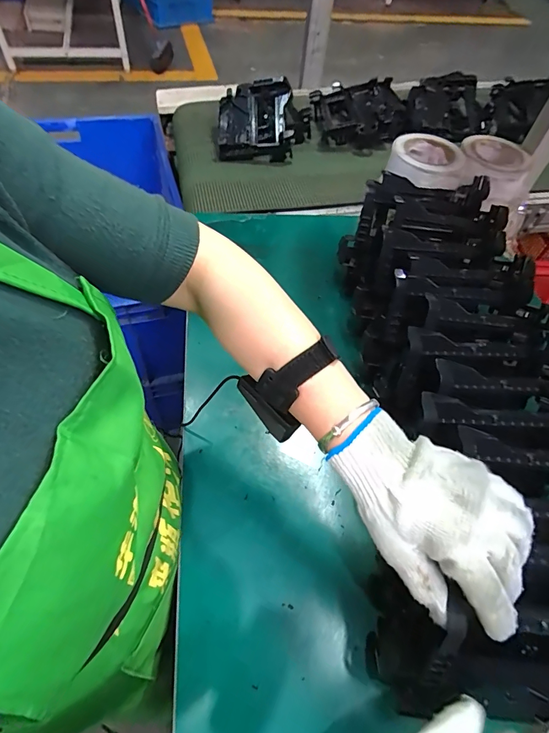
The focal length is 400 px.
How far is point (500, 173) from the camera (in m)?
0.65
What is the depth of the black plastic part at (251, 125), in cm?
90.1
